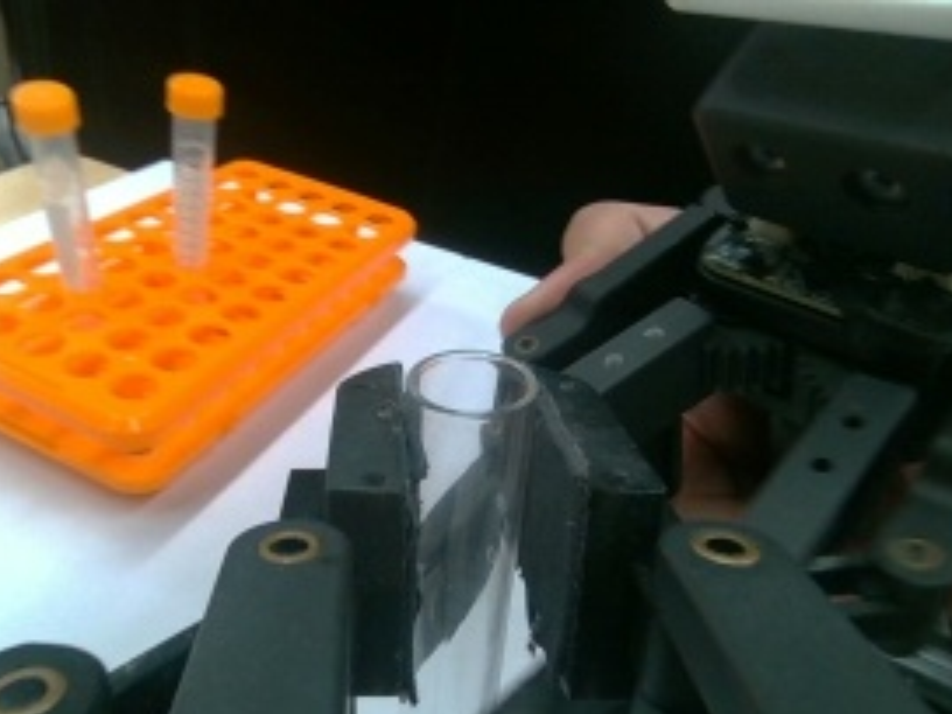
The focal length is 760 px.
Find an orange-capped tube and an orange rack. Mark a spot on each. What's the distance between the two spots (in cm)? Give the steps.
Orange-capped tube: pixel (194, 92), depth ≈ 29.7 cm
Orange rack: pixel (117, 372), depth ≈ 28.1 cm
Offset in the image plane ≈ 11.4 cm
Depth offset = 29.7 - 28.1 = 1.6 cm
Total distance = sqrt(offset in the image plane^2 + depth offset^2) = sqrt(11.4^2 + 1.6^2) = 11.5 cm
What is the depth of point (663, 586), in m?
0.070
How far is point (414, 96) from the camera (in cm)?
107.1
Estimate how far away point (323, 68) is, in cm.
113.3
